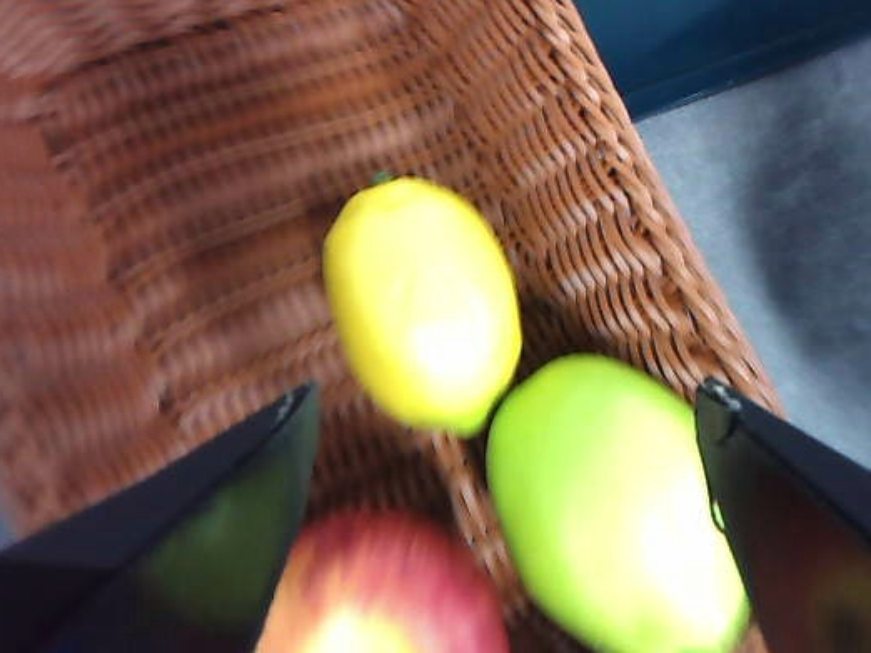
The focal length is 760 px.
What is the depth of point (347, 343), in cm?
22.6
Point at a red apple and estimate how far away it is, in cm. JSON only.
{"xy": [421, 602], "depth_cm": 19.3}
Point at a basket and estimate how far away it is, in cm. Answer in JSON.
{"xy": [217, 35], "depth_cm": 27.4}
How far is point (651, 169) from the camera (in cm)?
24.6
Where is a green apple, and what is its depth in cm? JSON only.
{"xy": [618, 548], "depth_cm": 10.8}
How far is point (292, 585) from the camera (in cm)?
7.0
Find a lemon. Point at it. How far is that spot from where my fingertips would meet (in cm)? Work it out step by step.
Where the fingertips would meet: pixel (509, 406), depth: about 13.3 cm
Lemon: pixel (417, 273), depth: about 21.7 cm
Ahead = object depth - fingertip depth = 21.7 - 13.3 = 8.4 cm
Right of the fingertips: about -2.6 cm
Down from the fingertips: about -2.1 cm
Distance = sqrt(ahead^2 + right^2 + down^2) = sqrt(8.4^2 + (-2.6)^2 + (-2.1)^2) = 9.0 cm
